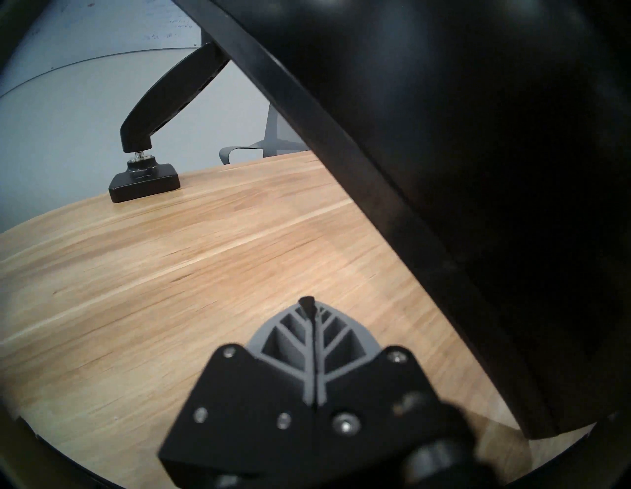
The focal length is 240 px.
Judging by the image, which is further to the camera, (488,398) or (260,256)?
(260,256)

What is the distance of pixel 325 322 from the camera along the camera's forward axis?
0.10 meters

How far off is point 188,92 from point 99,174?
135.5 cm

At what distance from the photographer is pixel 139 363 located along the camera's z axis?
0.338 ft

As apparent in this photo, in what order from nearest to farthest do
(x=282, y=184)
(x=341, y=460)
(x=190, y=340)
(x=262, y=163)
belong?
1. (x=341, y=460)
2. (x=190, y=340)
3. (x=282, y=184)
4. (x=262, y=163)

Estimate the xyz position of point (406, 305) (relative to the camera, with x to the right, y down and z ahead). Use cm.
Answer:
(5.6, 3.9, 13.9)

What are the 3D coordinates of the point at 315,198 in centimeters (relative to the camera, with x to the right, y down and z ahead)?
(0.4, -5.2, 29.5)

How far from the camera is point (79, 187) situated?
3.671ft

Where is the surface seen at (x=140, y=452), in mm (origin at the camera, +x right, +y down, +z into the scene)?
(-65, 81, 68)

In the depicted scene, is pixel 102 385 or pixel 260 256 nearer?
pixel 102 385

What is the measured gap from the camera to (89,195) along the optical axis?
3.820 feet

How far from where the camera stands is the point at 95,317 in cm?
12.6

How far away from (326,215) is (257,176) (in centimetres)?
19.2

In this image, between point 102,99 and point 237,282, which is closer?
point 237,282

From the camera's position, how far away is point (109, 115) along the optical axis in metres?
1.11

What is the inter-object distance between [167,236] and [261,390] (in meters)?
0.20

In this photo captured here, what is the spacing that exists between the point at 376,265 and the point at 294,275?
59 millimetres

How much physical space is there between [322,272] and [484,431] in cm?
12.3

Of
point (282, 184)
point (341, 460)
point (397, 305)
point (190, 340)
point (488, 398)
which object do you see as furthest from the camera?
point (282, 184)

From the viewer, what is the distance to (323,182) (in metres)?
0.35

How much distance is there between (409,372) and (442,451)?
0.083 feet

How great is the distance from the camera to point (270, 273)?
0.17 meters

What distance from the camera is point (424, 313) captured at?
0.435ft
